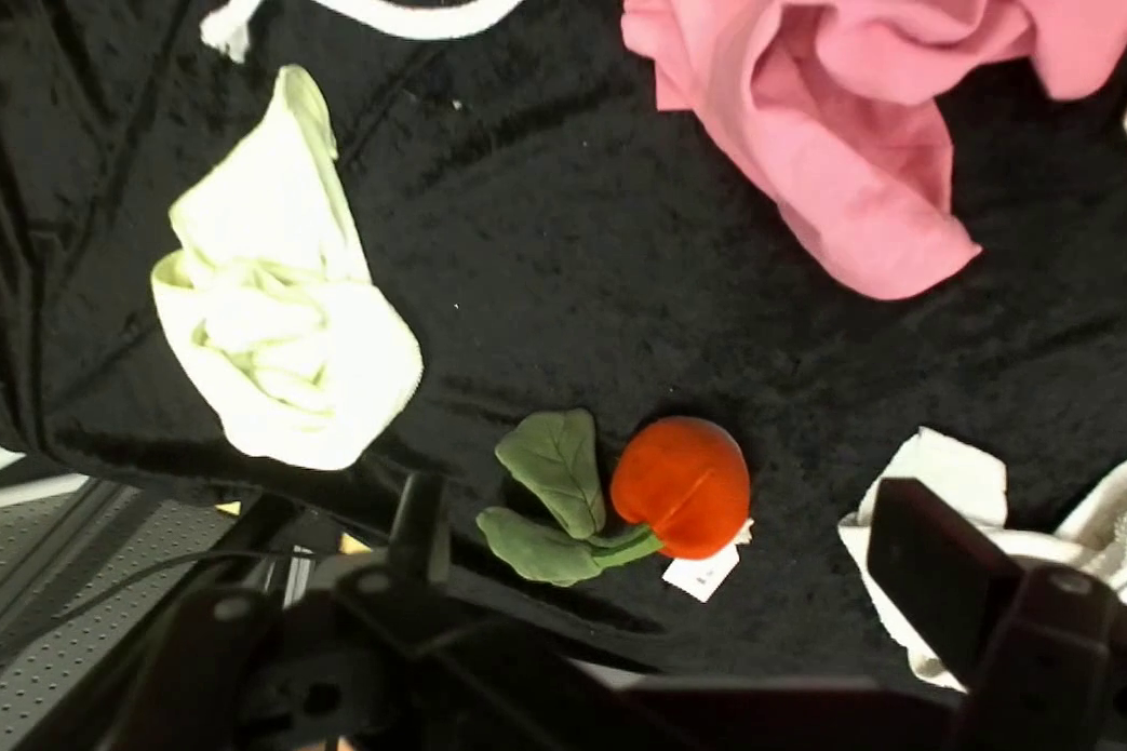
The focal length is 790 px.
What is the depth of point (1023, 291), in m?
0.420
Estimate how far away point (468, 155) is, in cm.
44.7
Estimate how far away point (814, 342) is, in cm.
45.0
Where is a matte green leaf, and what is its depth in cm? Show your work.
Pixel: (545, 452)
Edges: (526, 418), (604, 501)
Size in the image = sqrt((604 - 526)^2 + (501 - 418)^2) = 114 px
Physical size: about 6.7 cm
Depth = focal length * physical size / size in the image = 790 * 6.7 / 114 = 46.4 cm
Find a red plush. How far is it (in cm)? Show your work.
Pixel: (679, 484)
Edges: (634, 437), (736, 533)
Size in the image = sqrt((736 - 634)^2 + (533 - 437)^2) = 140 px
Physical size: about 7.6 cm
Depth = focal length * physical size / size in the image = 790 * 7.6 / 140 = 42.9 cm
